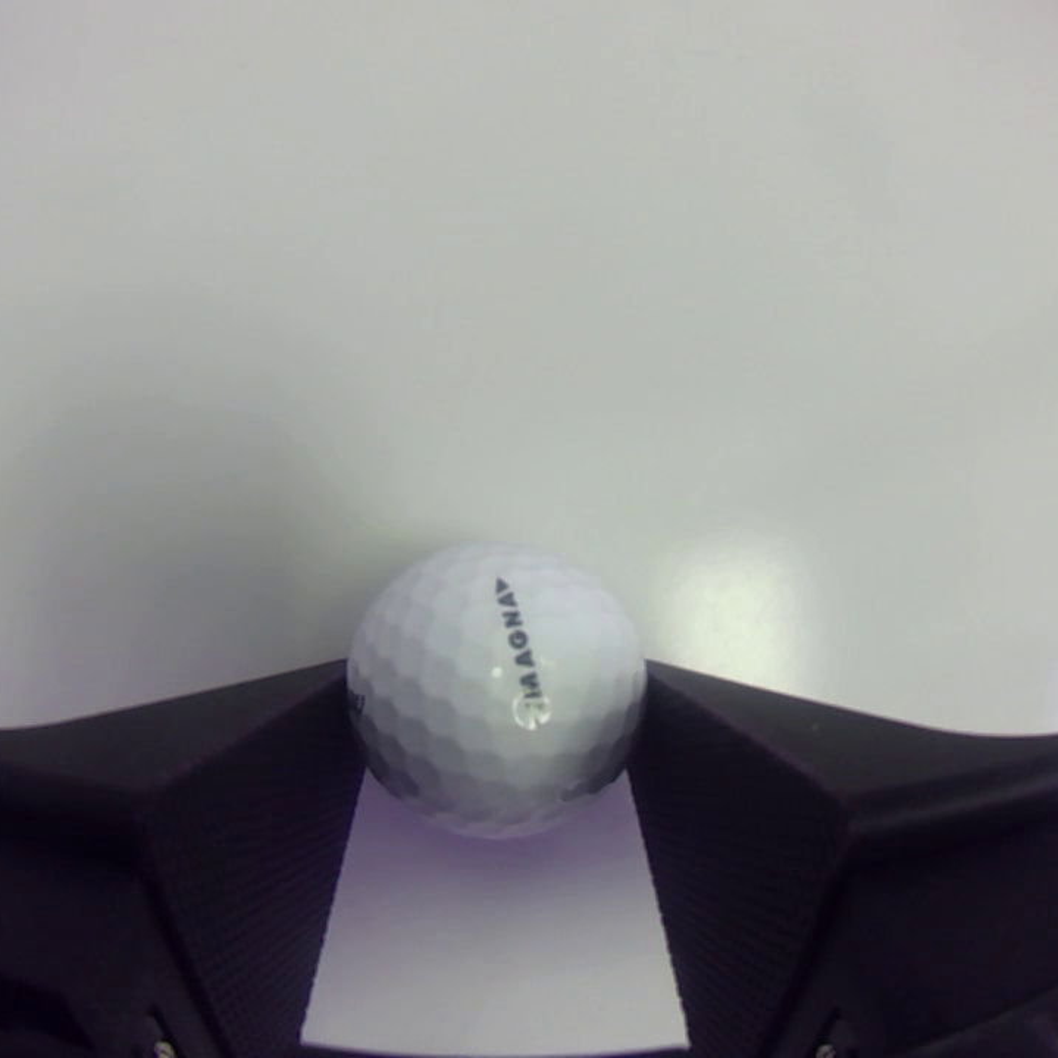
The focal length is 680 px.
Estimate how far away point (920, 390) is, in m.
0.128
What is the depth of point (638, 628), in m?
0.119
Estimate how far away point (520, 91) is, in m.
0.142
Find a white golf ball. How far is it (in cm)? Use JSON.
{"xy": [498, 686], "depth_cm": 10.3}
